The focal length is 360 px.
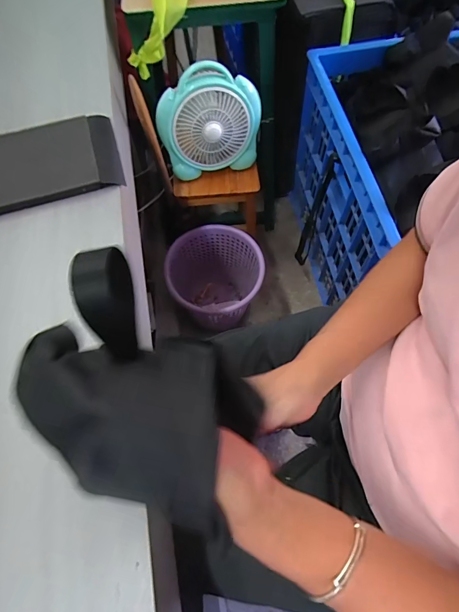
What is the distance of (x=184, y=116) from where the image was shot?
31.54 inches

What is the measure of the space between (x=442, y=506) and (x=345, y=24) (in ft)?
3.750

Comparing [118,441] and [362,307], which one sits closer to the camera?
[118,441]

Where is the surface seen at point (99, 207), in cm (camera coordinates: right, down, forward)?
(-18.7, -14.2, 51.6)

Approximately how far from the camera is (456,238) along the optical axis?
26.7 cm

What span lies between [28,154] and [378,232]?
2.097ft

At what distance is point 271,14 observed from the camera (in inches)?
29.74

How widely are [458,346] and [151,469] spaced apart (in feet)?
0.753

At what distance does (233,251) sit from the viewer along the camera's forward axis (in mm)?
1118

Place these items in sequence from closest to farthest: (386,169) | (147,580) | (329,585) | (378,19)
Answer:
(329,585)
(147,580)
(386,169)
(378,19)

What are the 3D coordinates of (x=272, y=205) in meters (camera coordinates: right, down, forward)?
(0.162, -0.377, 1.350)

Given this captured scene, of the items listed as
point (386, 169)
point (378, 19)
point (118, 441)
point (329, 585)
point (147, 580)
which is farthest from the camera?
point (378, 19)

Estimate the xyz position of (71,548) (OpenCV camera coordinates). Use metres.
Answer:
(-0.149, 0.229, 0.338)

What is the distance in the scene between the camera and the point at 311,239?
1140 millimetres

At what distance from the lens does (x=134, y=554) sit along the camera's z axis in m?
0.333

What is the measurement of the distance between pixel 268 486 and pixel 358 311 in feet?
0.625

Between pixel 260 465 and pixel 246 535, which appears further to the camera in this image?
pixel 260 465

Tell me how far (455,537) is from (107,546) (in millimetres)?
292

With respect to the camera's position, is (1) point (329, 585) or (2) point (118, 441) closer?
(2) point (118, 441)

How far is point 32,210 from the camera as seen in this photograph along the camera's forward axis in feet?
1.691

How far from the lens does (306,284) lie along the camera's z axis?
4.129ft

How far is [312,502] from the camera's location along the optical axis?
0.901 ft

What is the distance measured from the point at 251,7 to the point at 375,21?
44.8cm
